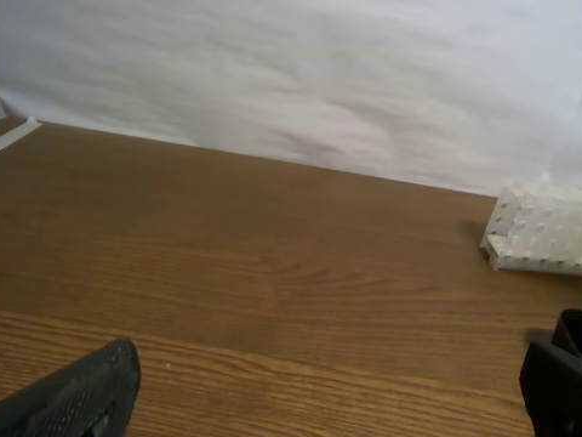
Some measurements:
[request] left or right for the rack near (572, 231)
[reply] Right
[request] Question for the scene: gripper goes 20 centimetres ahead in its facing direction — is the rack still beyond it?
[reply] Yes
